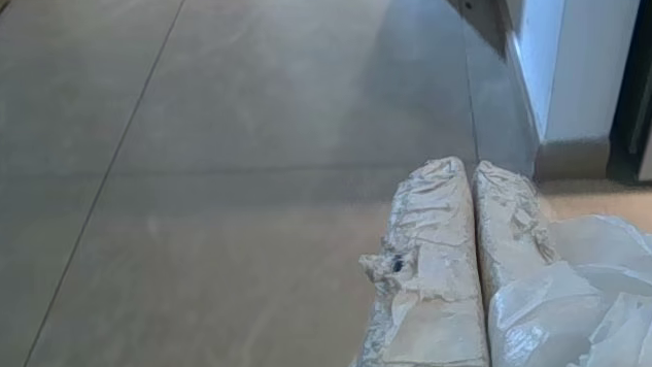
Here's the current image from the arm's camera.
Input: At what distance from the camera does the spot at pixel (286, 132) appear?
Output: Maybe 120.5 cm.
Input: How far away does the spot at pixel (66, 359) sit from the point where this was shot?
Output: I'd estimate 91.2 cm.
Input: Say the depth of the spot at pixel (189, 354).
Output: Looks like 89.4 cm.
Input: Farther one, the spot at pixel (15, 148) or the spot at pixel (382, 186)?
Output: The spot at pixel (15, 148) lies farther out.
Input: distance the spot at pixel (382, 186) and the spot at pixel (286, 132)
Output: I'd say 22.5 cm.
Input: What depth would a depth sensor at the camera report for the spot at pixel (287, 122)?
Output: 122.4 cm or so.
